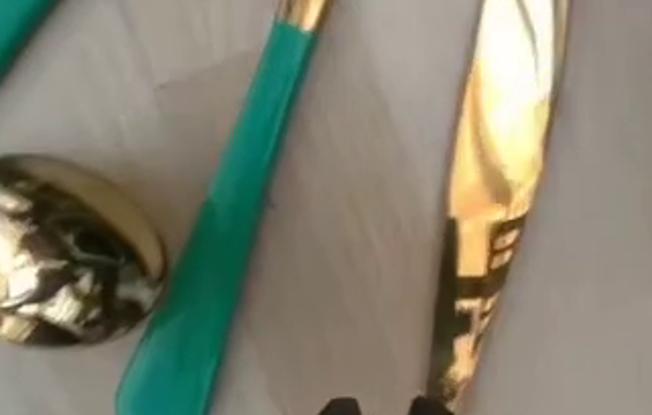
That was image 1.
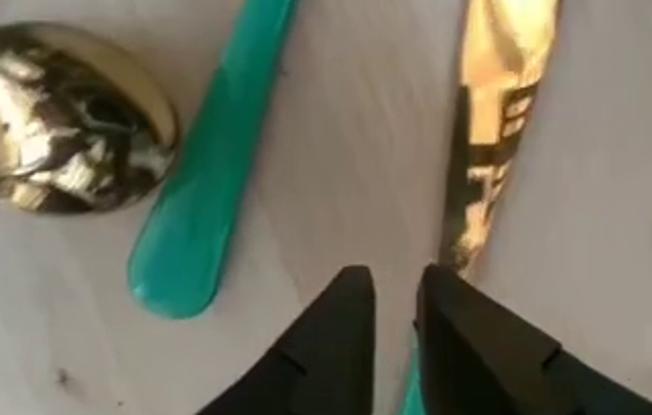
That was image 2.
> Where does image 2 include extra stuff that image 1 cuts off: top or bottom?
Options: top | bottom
bottom
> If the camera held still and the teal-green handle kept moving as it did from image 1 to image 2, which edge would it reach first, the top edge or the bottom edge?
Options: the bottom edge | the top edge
the top edge
